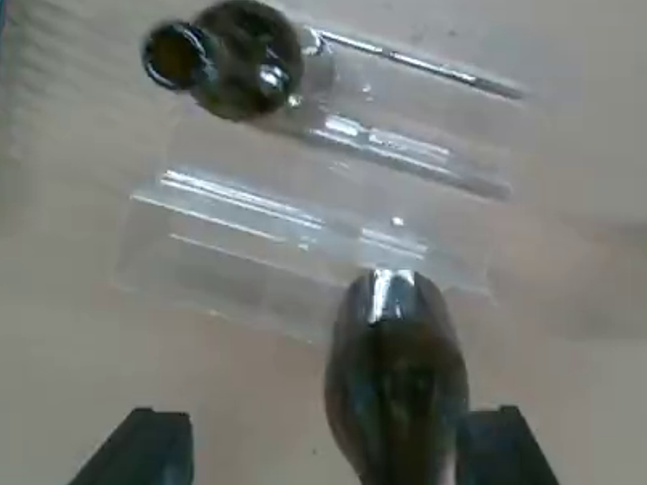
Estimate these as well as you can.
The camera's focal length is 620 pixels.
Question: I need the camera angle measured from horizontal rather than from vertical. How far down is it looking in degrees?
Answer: 76

